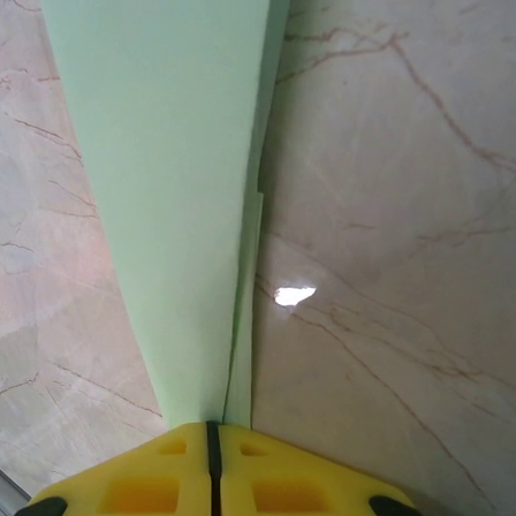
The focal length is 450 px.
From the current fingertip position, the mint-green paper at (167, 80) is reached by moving eight millimetres to the left, sixty-nine millimetres up and four millimetres forward.
